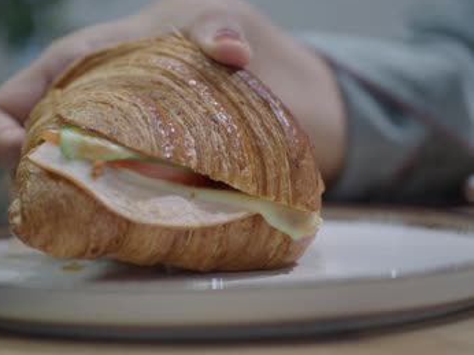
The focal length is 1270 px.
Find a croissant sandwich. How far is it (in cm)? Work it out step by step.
Position in the image: (166, 163)
Edge pixels: (23, 147), (322, 185)
Size in the image = √((322 − 23)² + (185 − 147)²) = 301 px
True size ≈ 11.5 cm
Distance = focal length × true size ÷ size in the image = 1270 × 11.5 ÷ 301 = 48.5 cm
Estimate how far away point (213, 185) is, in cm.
49.1
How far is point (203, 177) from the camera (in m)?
0.493
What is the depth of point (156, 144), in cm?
47.5
